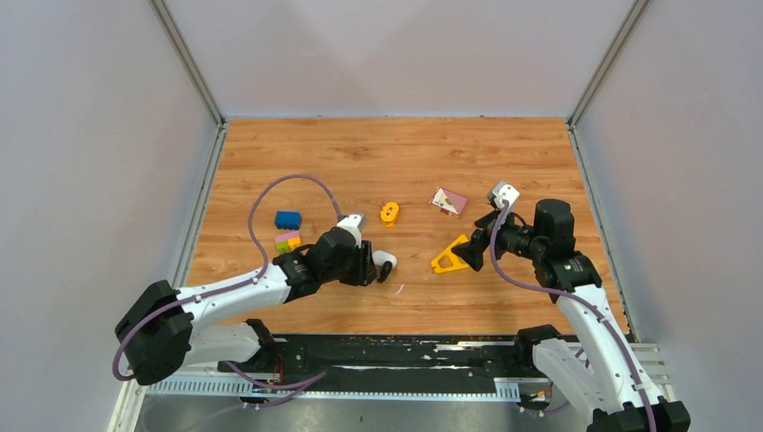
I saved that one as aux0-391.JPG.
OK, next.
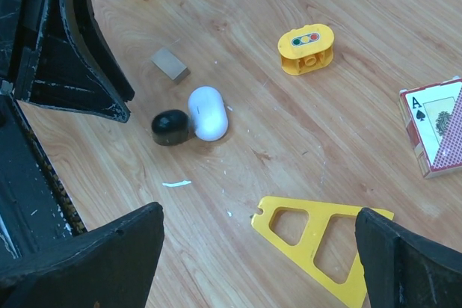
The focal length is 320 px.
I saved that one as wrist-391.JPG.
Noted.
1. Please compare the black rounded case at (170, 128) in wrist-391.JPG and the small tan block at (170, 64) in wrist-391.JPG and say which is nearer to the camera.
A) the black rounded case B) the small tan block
A
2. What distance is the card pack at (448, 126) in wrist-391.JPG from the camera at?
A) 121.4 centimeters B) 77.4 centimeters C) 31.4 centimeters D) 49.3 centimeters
C
